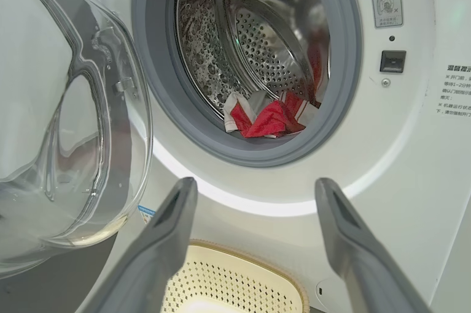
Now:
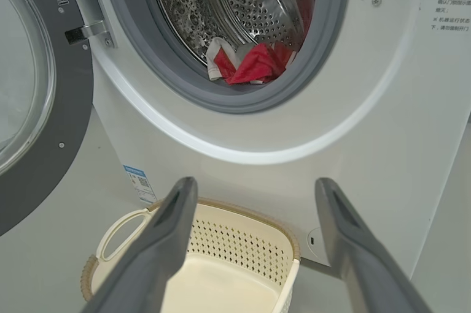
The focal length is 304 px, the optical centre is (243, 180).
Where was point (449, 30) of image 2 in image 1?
[453, 115]
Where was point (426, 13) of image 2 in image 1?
[432, 99]
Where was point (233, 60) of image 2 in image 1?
[249, 114]
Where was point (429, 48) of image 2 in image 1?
[435, 127]
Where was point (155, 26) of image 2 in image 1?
[177, 83]
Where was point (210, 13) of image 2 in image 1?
[226, 62]
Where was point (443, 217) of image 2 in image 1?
[451, 266]
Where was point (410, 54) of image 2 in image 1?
[417, 131]
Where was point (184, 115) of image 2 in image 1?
[200, 164]
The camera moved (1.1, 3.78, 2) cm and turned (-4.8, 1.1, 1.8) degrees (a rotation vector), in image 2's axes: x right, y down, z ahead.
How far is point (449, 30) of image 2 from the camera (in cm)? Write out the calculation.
In image 1: (453, 115)
Lens distortion: too large to triangulate
Depth by eye ≈ 25.2 cm
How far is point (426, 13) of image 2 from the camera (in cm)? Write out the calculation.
In image 1: (432, 99)
Lens distortion: small
Without the rotation = (432, 99) rotated by (4.8, -1.1, -1.8) degrees = (426, 66)
Shift in y = 66 − 13 = 53 px
Pixels from centre = 66 − 180 = -114 px
Depth = (focal length × move down − pixels from centre × move ahead) ÷ shift = (304 × 3.78 − (-114) × 2) ÷ 53 = (1149.12 − (-228)) ÷ 53 = 1377.12 ÷ 53 = 26.0 cm
